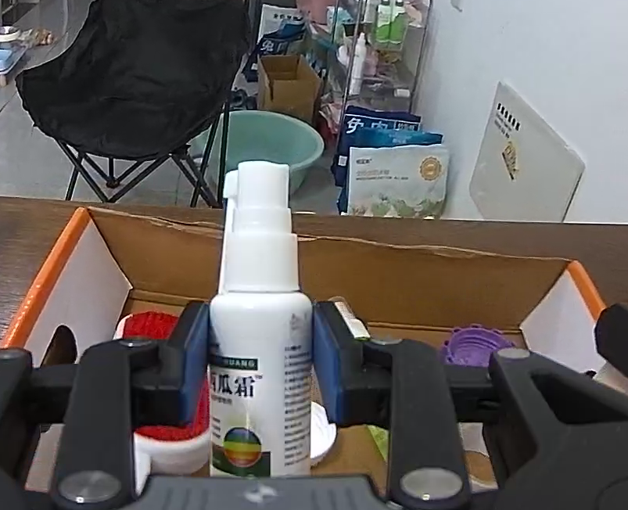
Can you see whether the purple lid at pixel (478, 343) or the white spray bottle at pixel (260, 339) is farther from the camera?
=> purple lid
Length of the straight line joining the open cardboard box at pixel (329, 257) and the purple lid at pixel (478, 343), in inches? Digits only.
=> 4.5
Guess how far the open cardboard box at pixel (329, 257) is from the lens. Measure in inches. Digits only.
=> 14.5
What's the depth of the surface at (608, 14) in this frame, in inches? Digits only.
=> 37.4
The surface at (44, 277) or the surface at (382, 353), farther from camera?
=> surface at (44, 277)
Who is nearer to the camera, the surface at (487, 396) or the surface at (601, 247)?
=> surface at (487, 396)
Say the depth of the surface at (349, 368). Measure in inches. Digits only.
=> 4.2
